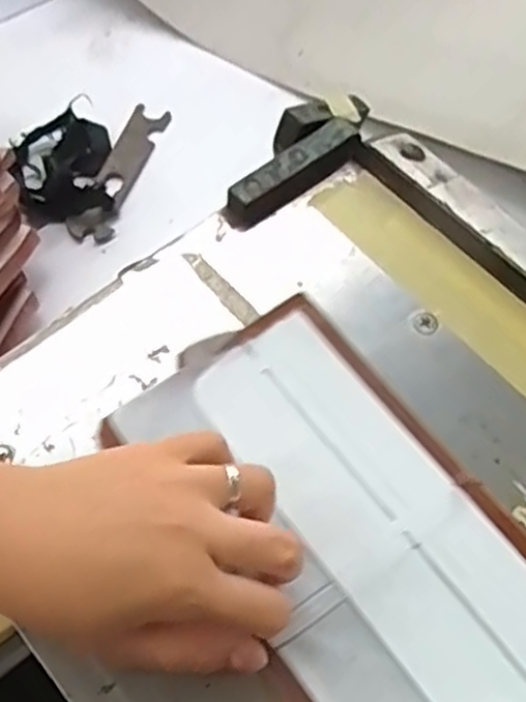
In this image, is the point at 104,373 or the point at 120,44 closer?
the point at 104,373

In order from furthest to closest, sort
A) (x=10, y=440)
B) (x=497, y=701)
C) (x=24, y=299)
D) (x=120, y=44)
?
(x=120, y=44) > (x=24, y=299) > (x=10, y=440) > (x=497, y=701)

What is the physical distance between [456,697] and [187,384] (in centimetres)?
17.2

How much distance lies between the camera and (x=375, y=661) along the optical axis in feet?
0.971

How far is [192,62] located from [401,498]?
1.462 ft

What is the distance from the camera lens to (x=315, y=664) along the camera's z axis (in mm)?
291

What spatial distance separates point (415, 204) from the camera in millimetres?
401

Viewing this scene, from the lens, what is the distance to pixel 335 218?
403mm

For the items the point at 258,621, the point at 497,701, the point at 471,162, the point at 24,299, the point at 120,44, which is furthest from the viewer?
the point at 120,44

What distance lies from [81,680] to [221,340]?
0.165 meters

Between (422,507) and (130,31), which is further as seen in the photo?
(130,31)

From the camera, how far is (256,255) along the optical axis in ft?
1.267

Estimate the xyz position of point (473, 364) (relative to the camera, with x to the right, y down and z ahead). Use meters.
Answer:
(0.099, 0.008, 0.368)

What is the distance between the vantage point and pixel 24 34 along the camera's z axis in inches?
25.38

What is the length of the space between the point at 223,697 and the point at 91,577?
8.2cm

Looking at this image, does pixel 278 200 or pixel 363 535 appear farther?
pixel 278 200

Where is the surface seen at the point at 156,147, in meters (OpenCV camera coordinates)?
(-0.085, -0.158, 0.587)

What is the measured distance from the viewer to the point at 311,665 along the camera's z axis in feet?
0.953

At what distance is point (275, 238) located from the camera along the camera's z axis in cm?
39.2

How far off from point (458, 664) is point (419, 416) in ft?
0.357

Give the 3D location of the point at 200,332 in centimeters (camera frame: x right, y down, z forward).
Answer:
(-3.1, -0.8, 35.5)

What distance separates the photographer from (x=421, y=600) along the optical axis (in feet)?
1.011

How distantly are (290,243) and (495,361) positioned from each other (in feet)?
0.379
